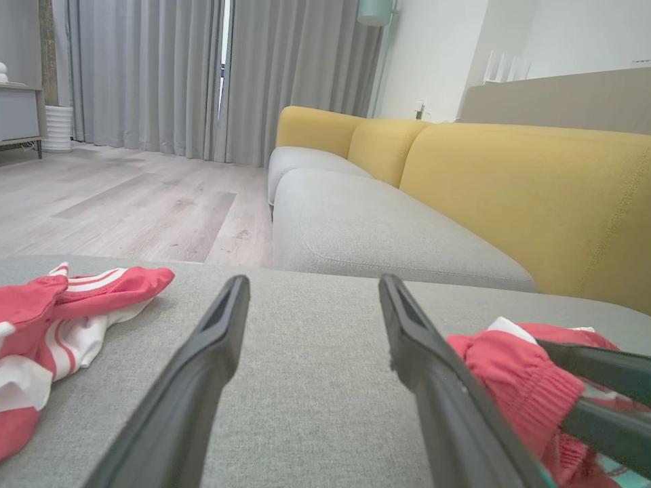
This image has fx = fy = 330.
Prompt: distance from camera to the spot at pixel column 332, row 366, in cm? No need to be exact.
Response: 27 centimetres.

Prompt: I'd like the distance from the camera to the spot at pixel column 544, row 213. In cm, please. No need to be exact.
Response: 82 centimetres.

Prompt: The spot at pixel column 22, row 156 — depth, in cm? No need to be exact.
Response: 227 centimetres.

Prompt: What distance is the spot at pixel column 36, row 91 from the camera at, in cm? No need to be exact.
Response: 214 centimetres.

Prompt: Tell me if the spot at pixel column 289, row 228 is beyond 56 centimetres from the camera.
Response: Yep.

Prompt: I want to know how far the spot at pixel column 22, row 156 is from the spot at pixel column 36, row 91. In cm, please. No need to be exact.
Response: 48 centimetres.

